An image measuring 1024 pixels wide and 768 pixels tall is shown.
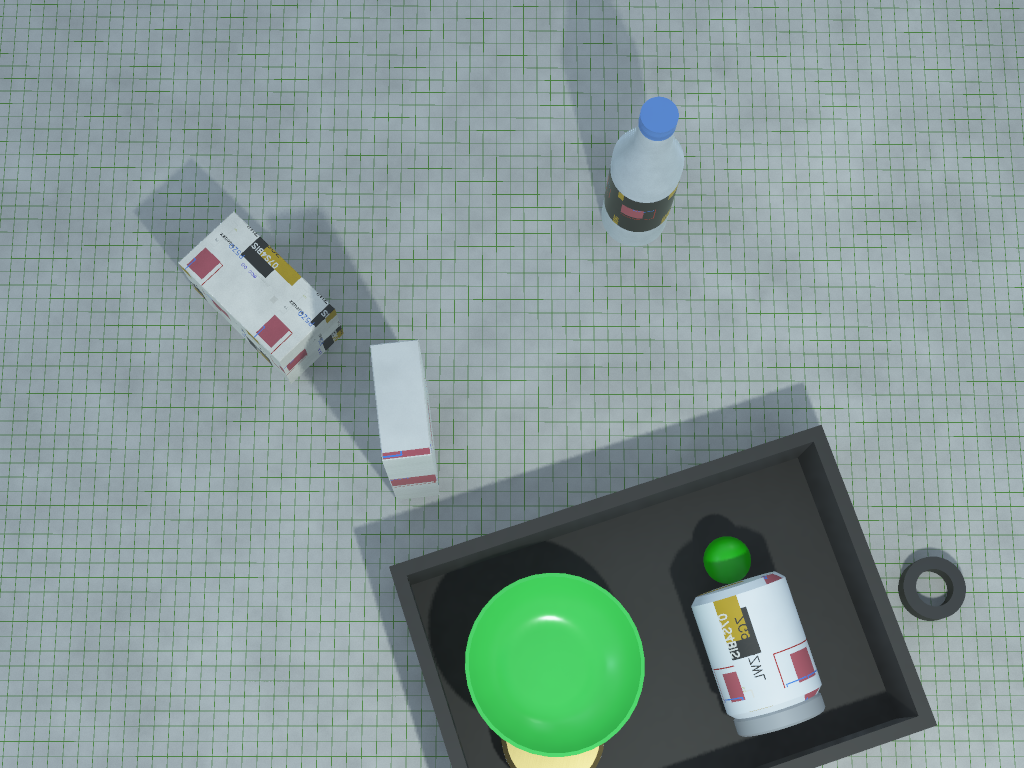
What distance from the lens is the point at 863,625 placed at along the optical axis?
135.2 cm

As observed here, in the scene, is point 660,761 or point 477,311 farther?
point 477,311

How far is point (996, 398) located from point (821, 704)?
1.106 ft

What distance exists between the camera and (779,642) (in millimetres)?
1254

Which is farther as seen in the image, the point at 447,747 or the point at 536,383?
the point at 536,383

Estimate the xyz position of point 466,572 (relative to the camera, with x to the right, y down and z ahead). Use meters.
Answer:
(-0.039, 0.163, 1.366)

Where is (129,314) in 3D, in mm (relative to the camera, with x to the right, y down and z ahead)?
(-344, -62, 1420)

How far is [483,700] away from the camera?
1272 millimetres

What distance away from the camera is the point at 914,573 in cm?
135.3

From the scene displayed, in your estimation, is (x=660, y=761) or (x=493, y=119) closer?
(x=660, y=761)

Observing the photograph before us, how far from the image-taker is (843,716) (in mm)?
1341

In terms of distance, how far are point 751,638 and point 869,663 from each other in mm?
157

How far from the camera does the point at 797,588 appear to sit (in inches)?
53.76

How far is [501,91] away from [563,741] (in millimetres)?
598

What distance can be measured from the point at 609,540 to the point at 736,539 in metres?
0.114

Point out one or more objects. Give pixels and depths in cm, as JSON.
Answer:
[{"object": "box", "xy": [404, 419], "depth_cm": 120.9}, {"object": "jar", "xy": [759, 654], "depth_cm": 125.1}]

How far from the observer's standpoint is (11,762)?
132.8 centimetres

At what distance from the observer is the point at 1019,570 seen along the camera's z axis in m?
1.374
